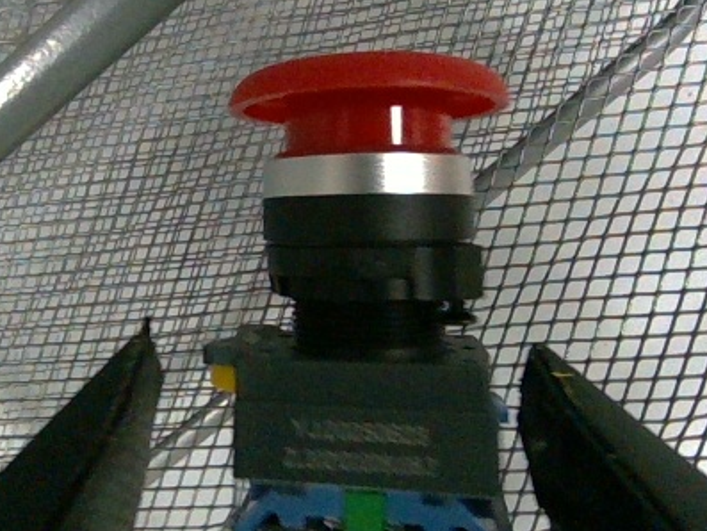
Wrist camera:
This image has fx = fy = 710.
Q1. lateral/vertical alignment correction for the button at (371, 109)
No need to be exact.
A1. right 1 centimetre / up 3 centimetres

Q2. Determine if the end effector, advanced 2 centimetres along its pointing direction, would still be short of the button at (371, 109). (Y/N)
A2. N

